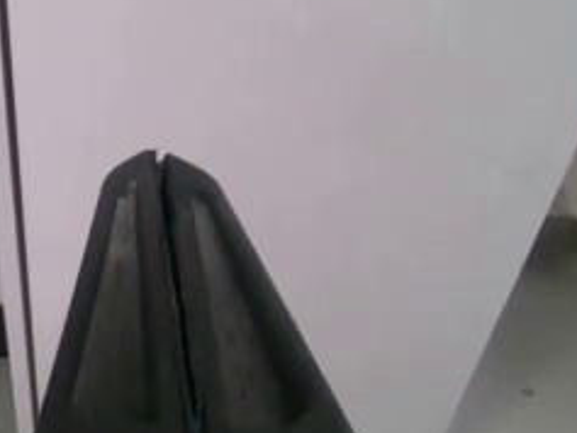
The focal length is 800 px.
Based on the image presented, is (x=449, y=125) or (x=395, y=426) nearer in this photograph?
(x=449, y=125)

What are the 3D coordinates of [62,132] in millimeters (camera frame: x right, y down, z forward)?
(-89, -34, 314)

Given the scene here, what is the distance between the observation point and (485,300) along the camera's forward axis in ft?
1.408

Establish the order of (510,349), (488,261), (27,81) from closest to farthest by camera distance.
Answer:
1. (27,81)
2. (488,261)
3. (510,349)

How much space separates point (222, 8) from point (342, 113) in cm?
6.9

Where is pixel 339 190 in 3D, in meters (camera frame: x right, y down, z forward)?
(0.020, -0.011, 0.364)

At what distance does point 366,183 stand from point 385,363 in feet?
0.412

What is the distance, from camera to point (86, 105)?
308mm

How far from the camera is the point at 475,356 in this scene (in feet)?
1.504

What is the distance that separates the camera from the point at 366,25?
1.031ft

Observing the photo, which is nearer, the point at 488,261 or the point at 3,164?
the point at 3,164

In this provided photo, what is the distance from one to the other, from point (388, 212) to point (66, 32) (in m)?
0.166

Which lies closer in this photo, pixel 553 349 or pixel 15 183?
pixel 15 183

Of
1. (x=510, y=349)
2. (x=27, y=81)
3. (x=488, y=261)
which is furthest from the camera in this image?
(x=510, y=349)

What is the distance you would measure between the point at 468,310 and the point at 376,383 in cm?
6.6

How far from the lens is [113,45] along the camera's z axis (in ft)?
0.966

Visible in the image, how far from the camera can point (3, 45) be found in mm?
284

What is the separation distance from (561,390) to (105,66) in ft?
1.568

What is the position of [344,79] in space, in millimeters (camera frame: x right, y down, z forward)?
(20, -53, 328)

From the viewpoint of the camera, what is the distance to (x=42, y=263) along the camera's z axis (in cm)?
35.5

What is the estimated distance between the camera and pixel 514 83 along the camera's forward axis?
0.348 metres

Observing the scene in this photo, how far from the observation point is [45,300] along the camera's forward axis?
1.212ft

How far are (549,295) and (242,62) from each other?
1.599 ft
